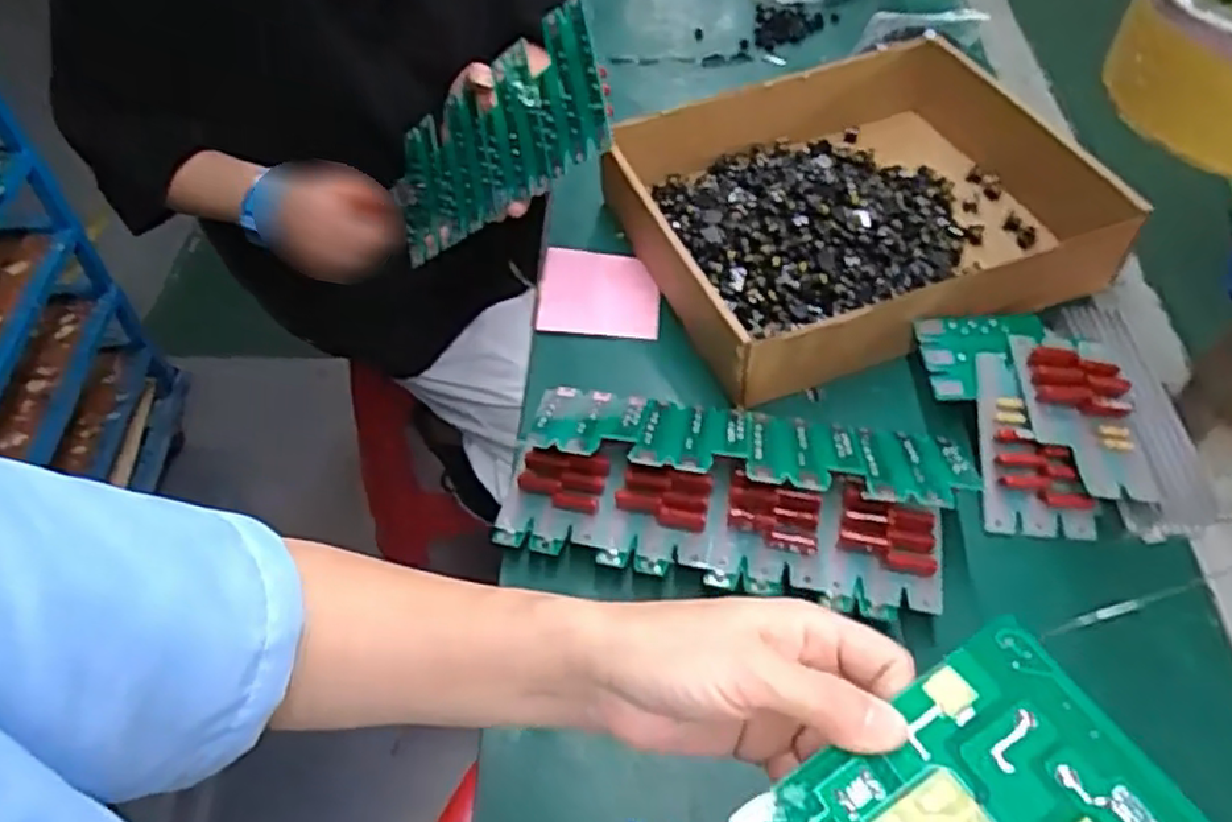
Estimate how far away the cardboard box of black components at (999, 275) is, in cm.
65.7
